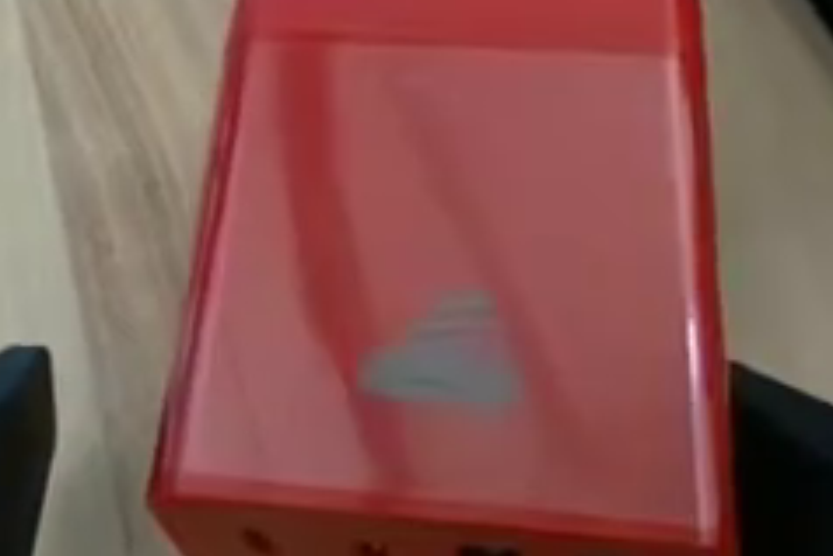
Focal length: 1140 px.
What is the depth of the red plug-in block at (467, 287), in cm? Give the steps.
Actual size ≈ 4.3 cm
Endpoints: (192, 281), (720, 294)
Apparent size = √((720 - 192)² + (294 - 281)²) = 528 px
Distance from the camera = focal length · actual size / apparent size = 1140 · 4.3 / 528 = 9.3 cm
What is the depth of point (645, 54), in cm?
10.4
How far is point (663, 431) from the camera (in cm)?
8.6
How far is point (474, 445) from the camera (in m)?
0.087
